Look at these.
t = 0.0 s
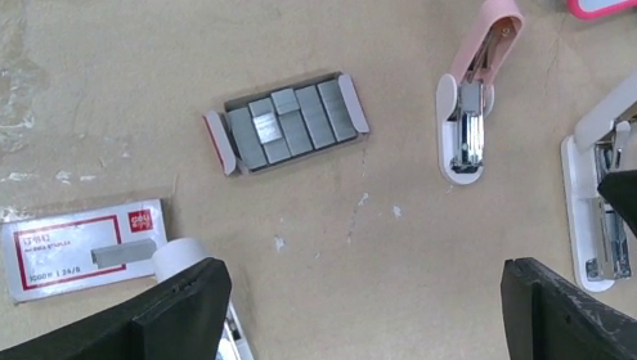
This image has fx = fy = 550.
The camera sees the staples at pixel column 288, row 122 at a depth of 12.2 inches.
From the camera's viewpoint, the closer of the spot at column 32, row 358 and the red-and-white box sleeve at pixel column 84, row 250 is the spot at column 32, row 358.
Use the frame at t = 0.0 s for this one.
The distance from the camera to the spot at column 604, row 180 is 10.7 inches.
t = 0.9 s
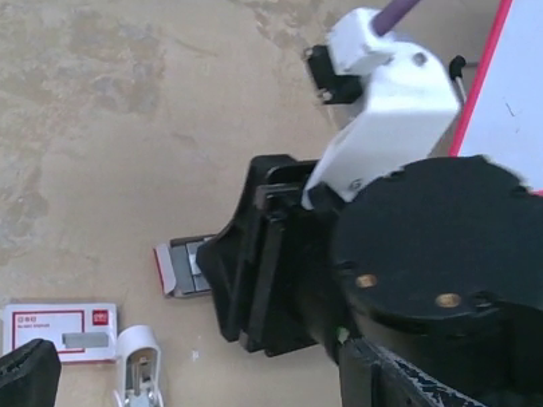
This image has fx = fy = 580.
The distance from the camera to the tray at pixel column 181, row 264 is 15.6 inches.
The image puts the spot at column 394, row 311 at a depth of 5.6 inches.
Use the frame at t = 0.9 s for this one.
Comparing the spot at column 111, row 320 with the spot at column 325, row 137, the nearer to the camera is the spot at column 111, row 320.
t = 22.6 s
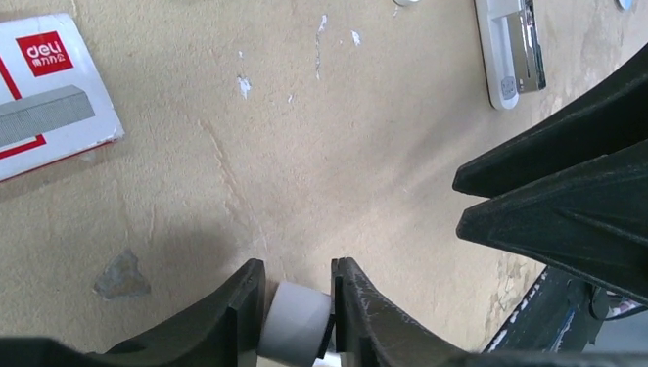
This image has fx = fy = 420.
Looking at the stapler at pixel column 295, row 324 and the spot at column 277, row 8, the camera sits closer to the stapler at pixel column 295, row 324.
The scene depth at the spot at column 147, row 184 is 5.7 inches.
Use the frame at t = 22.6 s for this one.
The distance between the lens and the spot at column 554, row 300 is 14.6 inches.
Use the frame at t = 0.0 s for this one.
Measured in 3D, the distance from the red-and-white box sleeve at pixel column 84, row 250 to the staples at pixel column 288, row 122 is 4.6 inches.
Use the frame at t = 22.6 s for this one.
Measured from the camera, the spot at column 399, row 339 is 3.1 inches away.
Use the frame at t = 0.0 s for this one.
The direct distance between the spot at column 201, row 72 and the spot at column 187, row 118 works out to 1.0 inches.
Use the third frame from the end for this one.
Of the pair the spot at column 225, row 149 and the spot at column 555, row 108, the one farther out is the spot at column 555, row 108.
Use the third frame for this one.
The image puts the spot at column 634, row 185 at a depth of 5.4 inches.
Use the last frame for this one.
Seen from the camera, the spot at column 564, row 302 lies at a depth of 15.1 inches.
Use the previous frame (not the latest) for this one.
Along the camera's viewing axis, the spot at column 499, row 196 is 6.2 inches out.
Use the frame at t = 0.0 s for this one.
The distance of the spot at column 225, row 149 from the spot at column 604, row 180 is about 7.7 inches.
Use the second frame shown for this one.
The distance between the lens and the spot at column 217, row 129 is 17.8 inches.
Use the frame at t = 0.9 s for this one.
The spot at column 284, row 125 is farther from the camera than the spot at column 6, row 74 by 3.0 inches.
